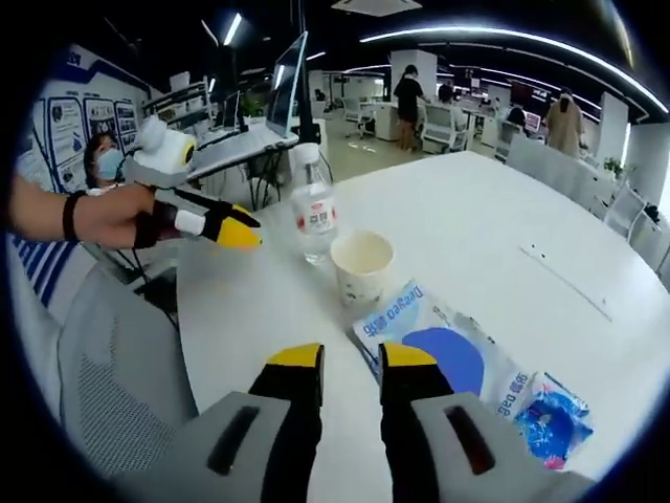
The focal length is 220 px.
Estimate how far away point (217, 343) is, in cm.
22.9
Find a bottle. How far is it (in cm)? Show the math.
Pixel: (312, 201)
Endpoints: (293, 207), (333, 199)
Size in the image = sqrt((333 - 293)^2 + (207 - 199)^2) = 41 px
Actual size ≈ 5.2 cm
Depth = focal length * actual size / size in the image = 220 * 5.2 / 41 = 27.9 cm
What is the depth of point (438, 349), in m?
0.205
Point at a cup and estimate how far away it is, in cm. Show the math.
Pixel: (361, 254)
Endpoints: (356, 230), (373, 301)
Size in the image = sqrt((373 - 356)^2 + (301 - 230)^2) = 73 px
Actual size ≈ 8.5 cm
Depth = focal length * actual size / size in the image = 220 * 8.5 / 73 = 25.6 cm
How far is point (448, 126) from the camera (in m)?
2.188
